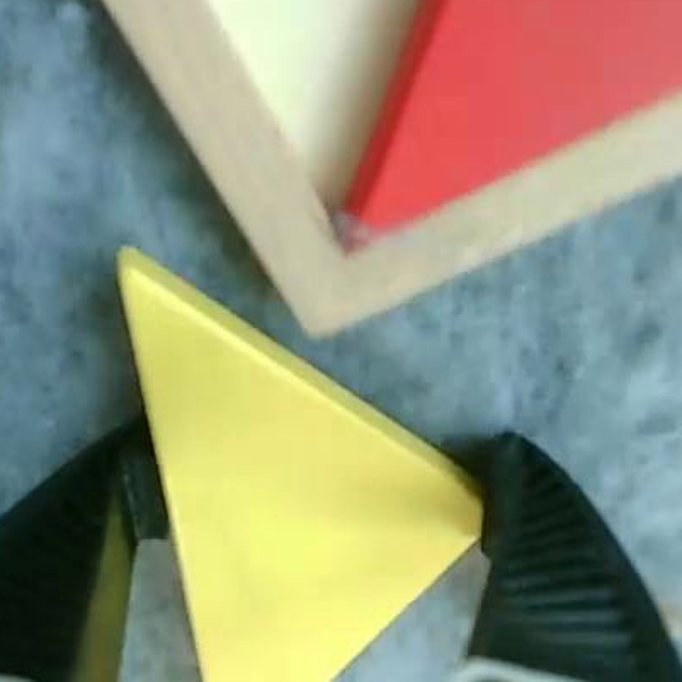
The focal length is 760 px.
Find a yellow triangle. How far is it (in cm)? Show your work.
Position in the image: (315, 514)
Endpoints: (166, 487), (414, 435)
Span in the image = √((414 − 166)² + (487 − 435)²) = 253 px
Real span ≈ 3.6 cm
Distance from the camera = focal length × real span ÷ span in the image = 760 × 3.6 ÷ 253 = 10.8 cm
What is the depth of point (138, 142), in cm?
9.8
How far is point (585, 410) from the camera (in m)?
0.111
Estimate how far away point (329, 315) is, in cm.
9.9
